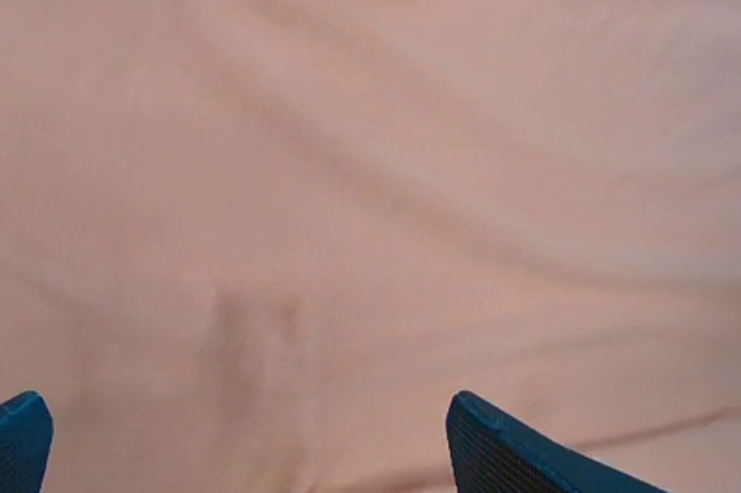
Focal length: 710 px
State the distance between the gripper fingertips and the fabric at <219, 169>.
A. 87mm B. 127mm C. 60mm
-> B
